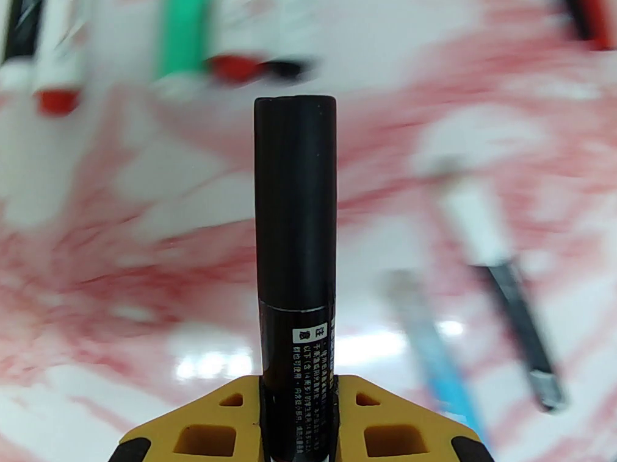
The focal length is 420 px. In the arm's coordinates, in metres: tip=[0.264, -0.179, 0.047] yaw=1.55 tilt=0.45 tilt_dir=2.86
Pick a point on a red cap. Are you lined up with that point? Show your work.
Red cap: pixel (58, 103)
Going straight down, the gripper lands at: (276, 380)
Gap right in the picture ≈ -0.065 m
Gap up in the picture ≈ 0.072 m
Picture right, in the arm's axes = (cos(yaw), sin(yaw)) = (cos(1.55), sin(1.55)) = (0.021, 1.000)
Picture up, in the arm's axes = (-sin(yaw), cos(yaw)) = (-1.000, 0.021)
Move = gap right · picture right + gap up · picture up = -0.065 · (0.021, 1.000) + 0.072 · (-1.000, 0.021) = (-0.073, -0.063) m
Target = tip + move = (0.264, -0.179) + (-0.073, -0.063) = (0.191, -0.242) m
Length of the move = √((-0.073)² + (-0.063)²) = 0.096 m
Lined up (within 0.02 m)? 0.096 ≥ 0.02, so no
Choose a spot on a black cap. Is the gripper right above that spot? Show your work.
Black cap: pixel (294, 127)
Going straight down, the gripper lands at: (276, 380)
Gap right in the picture ≈ 0.000 m
Gap up in the picture ≈ 0.057 m
Picture right, in the arm's axes = (cos(yaw), sin(yaw)) = (cos(1.55), sin(1.55)) = (0.021, 1.000)
Picture up, in the arm's axes = (-sin(yaw), cos(yaw)) = (-1.000, 0.021)
Move = gap right · picture right + gap up · picture up = 0.000 · (0.021, 1.000) + 0.057 · (-1.000, 0.021) = (-0.057, 0.001) m
Target = tip + move = (0.264, -0.179) + (-0.057, 0.001) = (0.207, -0.178) m
Length of the move = √((-0.057)² + 0.001²) = 0.057 m
Lined up (within 0.02 m)? 0.057 ≥ 0.02, so no
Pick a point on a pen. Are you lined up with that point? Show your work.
Pen: pixel (18, 66)
Going straight down, the gripper lands at: (276, 380)
Gap right in the picture ≈ -0.080 m
Gap up in the picture ≈ 0.084 m
Picture right, in the arm's axes = (cos(yaw), sin(yaw)) = (cos(1.55), sin(1.55)) = (0.021, 1.000)
Picture up, in the arm's axes = (-sin(yaw), cos(yaw)) = (-1.000, 0.021)
Move = gap right · picture right + gap up · picture up = -0.080 · (0.021, 1.000) + 0.084 · (-1.000, 0.021) = (-0.086, -0.078) m
Target = tip + move = (0.264, -0.179) + (-0.086, -0.078) = (0.178, -0.257) m
Length of the move = √((-0.086)² + (-0.078)²) = 0.116 m
Lined up (within 0.02 m)? 0.116 ≥ 0.02, so no
